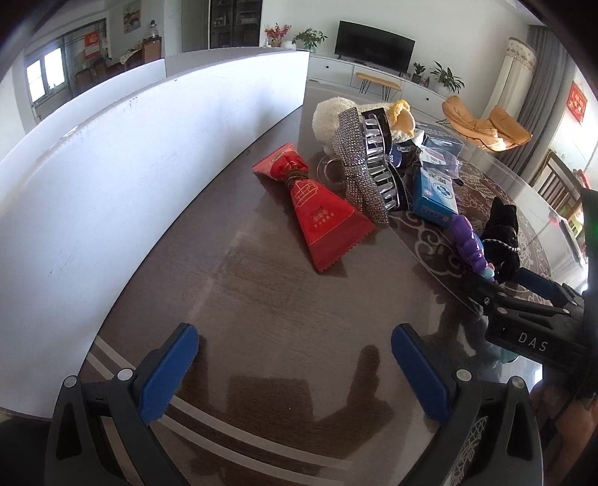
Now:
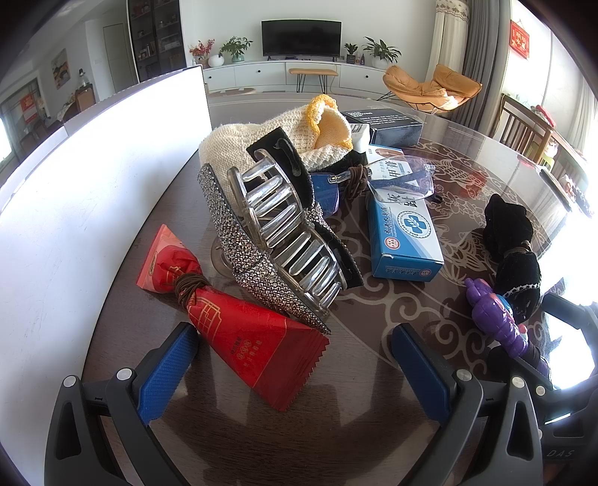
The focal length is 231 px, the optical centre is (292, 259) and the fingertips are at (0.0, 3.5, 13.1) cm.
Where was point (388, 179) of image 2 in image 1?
[430, 163]
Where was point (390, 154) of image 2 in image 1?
[435, 155]
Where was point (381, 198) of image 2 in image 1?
[424, 172]
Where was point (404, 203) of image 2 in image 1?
[438, 180]
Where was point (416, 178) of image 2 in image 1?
[449, 168]
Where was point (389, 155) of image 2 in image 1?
[433, 155]
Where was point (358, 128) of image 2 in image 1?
[416, 130]
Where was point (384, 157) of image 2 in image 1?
[430, 154]
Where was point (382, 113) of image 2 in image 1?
[435, 128]
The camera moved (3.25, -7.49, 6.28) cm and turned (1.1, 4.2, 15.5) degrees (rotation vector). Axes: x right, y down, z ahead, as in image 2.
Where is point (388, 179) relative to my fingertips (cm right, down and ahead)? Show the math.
In image 1: (430, 163)
Lens distortion: too large to triangulate
Estimated depth ≈ 15.9 cm
Right of the camera ≈ 7.3 cm
Down from the camera ≈ -6.2 cm
Offset = (right, down, depth) - fingertips = (7.3, -6.2, 15.9) - (0.0, 3.5, 13.1) = (7.3, -9.7, 2.8) cm
Between the fingers? no
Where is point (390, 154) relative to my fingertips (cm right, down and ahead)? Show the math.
In image 1: (435, 155)
Lens distortion: too large to triangulate
Estimated depth ≈ 18.4 cm
Right of the camera ≈ 9.1 cm
Down from the camera ≈ -9.8 cm
Offset = (right, down, depth) - fingertips = (9.1, -9.8, 18.4) - (0.0, 3.5, 13.1) = (9.1, -13.3, 5.3) cm
Between the fingers? no
